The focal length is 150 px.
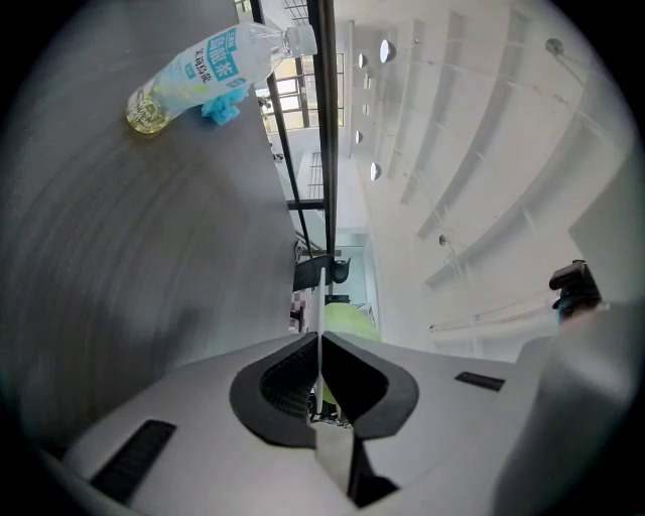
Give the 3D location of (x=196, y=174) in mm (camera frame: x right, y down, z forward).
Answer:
(-204, -136, 187)

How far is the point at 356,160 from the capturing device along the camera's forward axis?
5.456 metres

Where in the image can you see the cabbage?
[348, 320]

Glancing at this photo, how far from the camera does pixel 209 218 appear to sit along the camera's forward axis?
234 millimetres

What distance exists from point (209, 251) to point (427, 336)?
425.7cm

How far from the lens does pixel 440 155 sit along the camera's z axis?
243.5 cm

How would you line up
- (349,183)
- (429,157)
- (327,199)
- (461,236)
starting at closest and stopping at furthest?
(327,199) → (461,236) → (429,157) → (349,183)

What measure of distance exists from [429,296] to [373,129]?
6195mm

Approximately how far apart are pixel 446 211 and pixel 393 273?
202.6 cm

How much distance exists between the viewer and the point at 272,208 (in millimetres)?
555

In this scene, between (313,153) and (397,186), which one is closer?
(397,186)

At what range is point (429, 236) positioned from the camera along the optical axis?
3240mm

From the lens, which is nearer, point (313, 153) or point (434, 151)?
point (434, 151)

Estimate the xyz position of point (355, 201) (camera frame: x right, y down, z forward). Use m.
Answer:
(1.123, -1.926, 4.880)

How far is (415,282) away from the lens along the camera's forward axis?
355.0cm

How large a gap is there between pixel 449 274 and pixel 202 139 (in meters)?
3.695

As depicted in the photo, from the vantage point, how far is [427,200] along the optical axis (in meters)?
3.151

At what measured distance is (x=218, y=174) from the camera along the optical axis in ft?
0.793
